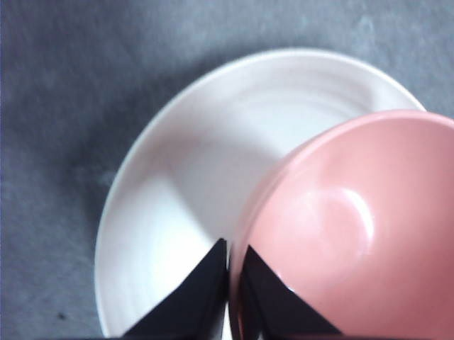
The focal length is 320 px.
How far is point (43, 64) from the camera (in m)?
0.15
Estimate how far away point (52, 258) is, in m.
0.15
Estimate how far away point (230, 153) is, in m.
0.17
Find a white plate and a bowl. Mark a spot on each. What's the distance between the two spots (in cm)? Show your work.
White plate: pixel (189, 171), depth ≈ 16.0 cm
Bowl: pixel (350, 219), depth ≈ 16.3 cm
Difference across the image ≈ 8.4 cm
Depth difference = 16.3 − 16.0 = 0.3 cm
Distance = √(difference across the image² + depth difference²) = √(8.4² + 0.3²) = 8.4 cm
